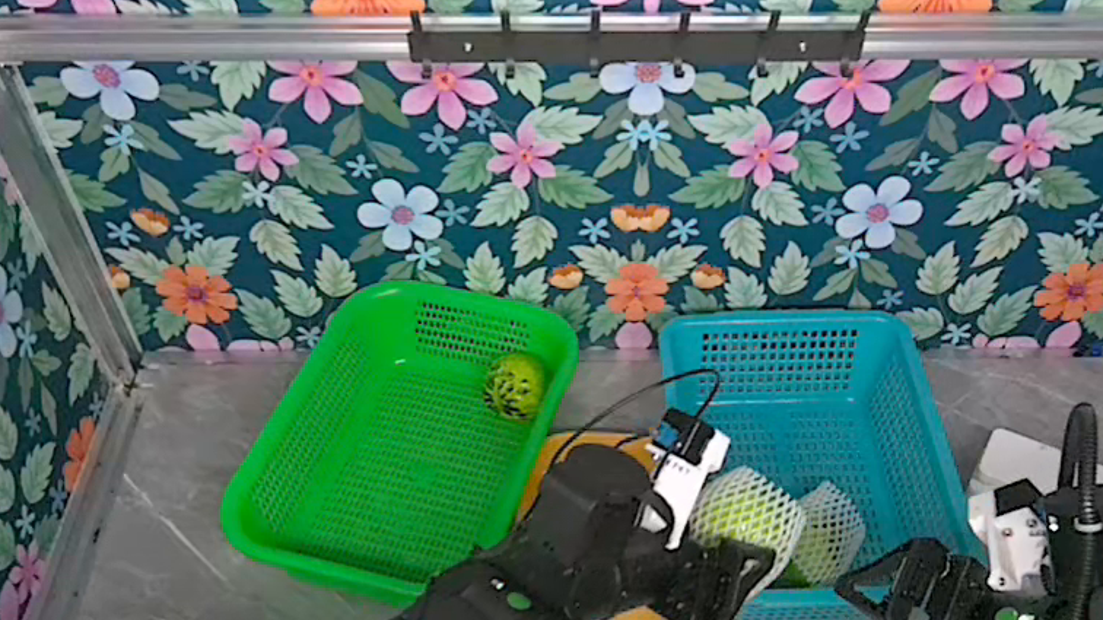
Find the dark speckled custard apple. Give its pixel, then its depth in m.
(512, 388), 1.111 m
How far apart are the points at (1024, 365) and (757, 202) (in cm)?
38.9
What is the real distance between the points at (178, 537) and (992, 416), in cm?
87.7
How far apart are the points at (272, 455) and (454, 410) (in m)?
0.22
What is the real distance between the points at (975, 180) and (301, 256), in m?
0.71
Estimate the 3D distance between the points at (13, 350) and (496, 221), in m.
0.50
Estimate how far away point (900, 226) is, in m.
1.14
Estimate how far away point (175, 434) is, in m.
1.18
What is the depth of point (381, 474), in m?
1.11
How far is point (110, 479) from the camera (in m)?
1.15
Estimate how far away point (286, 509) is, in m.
1.06
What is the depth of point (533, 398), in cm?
110.1
